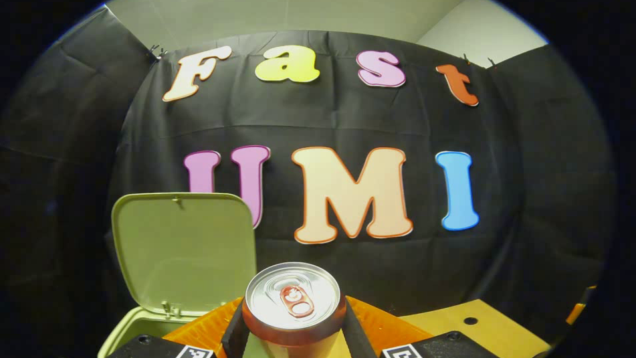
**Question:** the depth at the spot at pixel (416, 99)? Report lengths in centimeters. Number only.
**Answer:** 65.6

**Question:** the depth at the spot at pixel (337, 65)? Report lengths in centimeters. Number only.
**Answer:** 68.7

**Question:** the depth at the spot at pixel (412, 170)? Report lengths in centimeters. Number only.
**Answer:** 61.3

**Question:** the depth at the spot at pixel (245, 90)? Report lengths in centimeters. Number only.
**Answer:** 64.9

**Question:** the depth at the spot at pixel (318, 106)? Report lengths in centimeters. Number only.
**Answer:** 64.8

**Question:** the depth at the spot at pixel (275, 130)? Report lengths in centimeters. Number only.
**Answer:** 62.3

